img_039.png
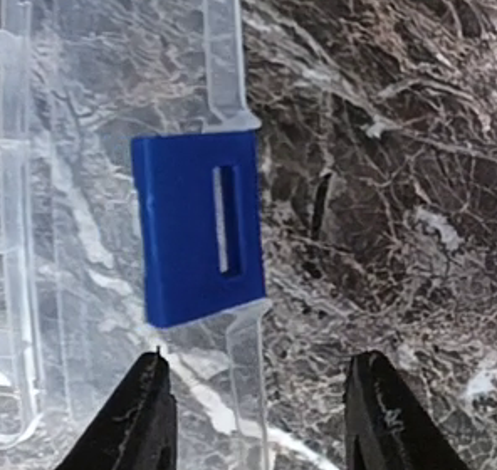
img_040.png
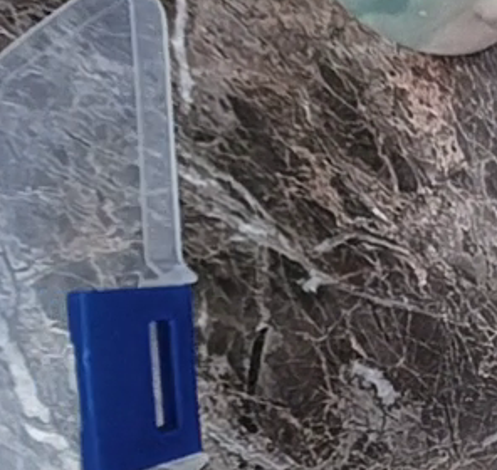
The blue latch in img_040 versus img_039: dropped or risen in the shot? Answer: dropped
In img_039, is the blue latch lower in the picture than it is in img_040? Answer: no
